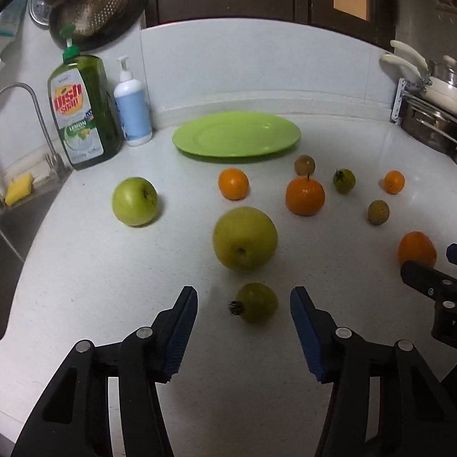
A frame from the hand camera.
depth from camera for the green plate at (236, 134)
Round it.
37 cm.
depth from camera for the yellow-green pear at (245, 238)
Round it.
15 cm.
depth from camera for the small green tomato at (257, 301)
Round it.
13 cm.
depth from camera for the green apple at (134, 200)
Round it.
19 cm.
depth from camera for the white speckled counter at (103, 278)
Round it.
17 cm.
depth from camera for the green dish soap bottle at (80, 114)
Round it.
26 cm.
